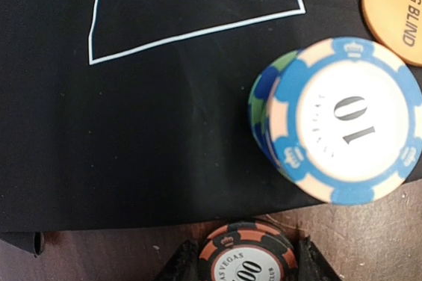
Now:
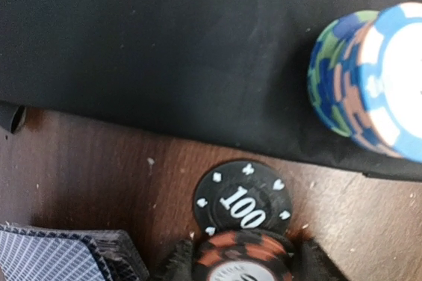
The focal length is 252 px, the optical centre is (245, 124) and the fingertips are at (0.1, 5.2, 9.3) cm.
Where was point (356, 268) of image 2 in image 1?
[374, 277]
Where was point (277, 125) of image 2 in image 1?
[245, 188]
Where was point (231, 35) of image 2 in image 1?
[176, 122]
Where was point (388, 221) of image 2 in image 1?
[387, 228]
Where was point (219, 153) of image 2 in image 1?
[207, 226]
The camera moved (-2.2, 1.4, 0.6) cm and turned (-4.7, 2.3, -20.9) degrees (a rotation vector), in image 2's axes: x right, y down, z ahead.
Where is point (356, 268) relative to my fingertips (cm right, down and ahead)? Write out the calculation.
Match in image 1: (374, 277)
Lens distortion: too large to triangulate
Estimated depth ≈ 9.2 cm
Right of the camera ≈ 5.0 cm
Down from the camera ≈ 6.4 cm
Offset = (right, down, depth) - fingertips = (5.0, 6.4, 9.2) - (0.1, 5.2, 9.3) = (4.9, 1.2, -0.1) cm
Would closing now pinch that exact spot? maybe
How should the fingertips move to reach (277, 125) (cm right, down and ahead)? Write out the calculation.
Match in image 1: (245, 188)
Lens distortion: small
Corrected for the turn = (245, 188) rotated by (4.7, -2.3, 20.9) degrees = (216, 161)
Disparity in x = 216 - 277 = -61 px
Pixels from centre = 216 - 245 = -29 px
Depth = (focal length × move right - pixels from centre × move ahead) / disparity = (252 × (-2.2) - (-29) × 0.6) / (-61) = (-554.4 - (-17.4)) / (-61) = -537 / (-61) = 8.8 cm
Right of the camera = (x - centre x) × depth / focal length = (277 - 245) × 8.8 / 252 = 1.1 cm
Down from the camera = (y - centre y) × depth / focal length = (125 - 124) × 8.8 / 252 = 0.0 cm
Offset = (right, down, depth) - fingertips = (1.1, 0.0, 8.8) - (0.1, 5.2, 9.3) = (1.0, -5.2, -0.5) cm
Would closing now pinch that exact spot? no
